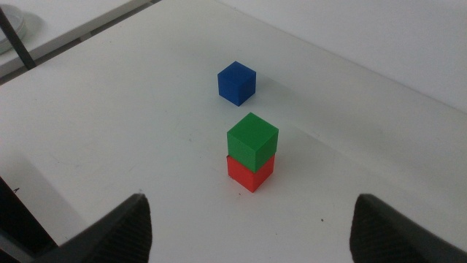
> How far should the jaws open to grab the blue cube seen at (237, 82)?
Approx. 7.7 centimetres
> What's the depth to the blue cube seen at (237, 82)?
Approx. 56.7 centimetres
